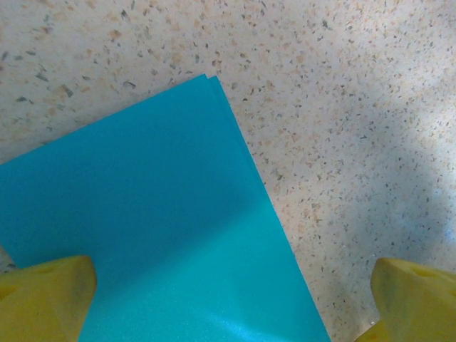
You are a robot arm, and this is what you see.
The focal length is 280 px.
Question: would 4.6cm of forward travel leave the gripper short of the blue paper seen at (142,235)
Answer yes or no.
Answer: No.

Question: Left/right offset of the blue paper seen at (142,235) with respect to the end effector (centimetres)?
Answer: Close to 3.6cm left.

